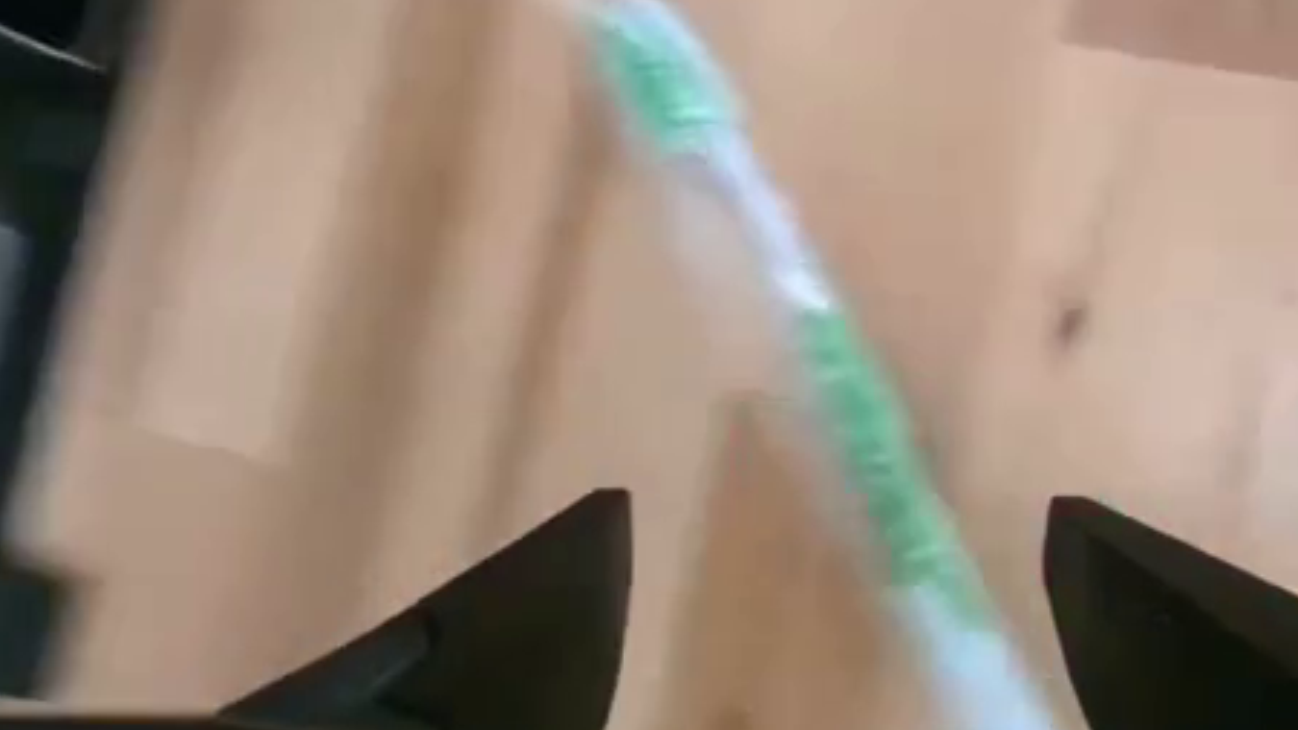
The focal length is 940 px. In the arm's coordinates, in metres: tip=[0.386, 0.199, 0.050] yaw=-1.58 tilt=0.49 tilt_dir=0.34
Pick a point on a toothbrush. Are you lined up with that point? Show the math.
Toothbrush: at (673, 93)
Where the gripper would land: (871, 506)
Error right in the image ≈ -0.036 m
Error up in the image ≈ 0.076 m
Image right, in the arm's axes = (cos(yaw), sin(yaw)) = (cos(-1.58), sin(-1.58)) = (-0.009, -1.000)
Image up, in the arm's axes = (-sin(yaw), cos(yaw)) = (1.000, -0.009)
Move = error right × image right + error up × image up = -0.036 × (-0.009, -1.000) + 0.076 × (1.000, -0.009) = (0.076, 0.035) m
Goal = tip + move = (0.386, 0.199) + (0.076, 0.035) = (0.462, 0.234) m
Distance to move = √(0.076² + 0.035²) = 0.084 m
Lined up (within 0.02 m)? 0.084 ≥ 0.02, so no
